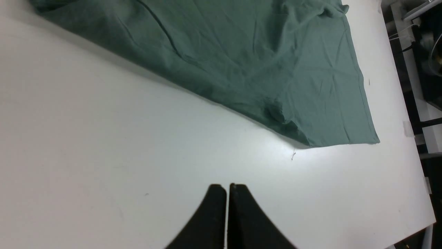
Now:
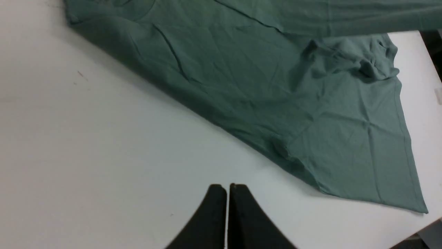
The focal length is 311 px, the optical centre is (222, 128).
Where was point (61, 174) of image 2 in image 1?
[23, 120]
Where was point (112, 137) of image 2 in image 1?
[91, 92]
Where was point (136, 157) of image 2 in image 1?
[116, 121]
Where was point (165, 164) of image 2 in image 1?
[147, 136]
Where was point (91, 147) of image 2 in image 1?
[65, 98]
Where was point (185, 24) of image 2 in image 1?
out of view
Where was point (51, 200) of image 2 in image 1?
[5, 149]
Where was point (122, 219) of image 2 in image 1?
[88, 188]
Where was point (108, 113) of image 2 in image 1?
[92, 64]
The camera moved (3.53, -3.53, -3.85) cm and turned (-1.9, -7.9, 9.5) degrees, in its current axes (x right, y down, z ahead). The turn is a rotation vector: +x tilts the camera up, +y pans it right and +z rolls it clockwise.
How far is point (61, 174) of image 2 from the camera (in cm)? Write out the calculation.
In image 1: (23, 120)
Lens distortion: small
Corrected for the turn = (23, 120) rotated by (1.9, 7.9, -9.5) degrees = (79, 138)
Shift in y = 138 - 174 = -36 px
Pixels from centre = 138 - 128 = 10 px
Depth = (focal length × move down - pixels from centre × move ahead) / shift = (311 × (-3.53) - 10 × (-3.85)) / (-36) = (-1097.83 - (-38.5)) / (-36) = -1059.33 / (-36) = 29.4 cm
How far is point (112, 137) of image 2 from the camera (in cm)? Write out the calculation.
In image 1: (91, 92)
Lens distortion: small
Corrected for the turn = (91, 92) rotated by (1.9, 7.9, -9.5) degrees = (134, 101)
Shift in y = 101 - 137 = -36 px
Pixels from centre = 101 - 128 = -27 px
Depth = (focal length × move down - pixels from centre × move ahead) / shift = (311 × (-3.53) - (-27) × (-3.85)) / (-36) = (-1097.83 - 103.95) / (-36) = -1201.78 / (-36) = 33.4 cm
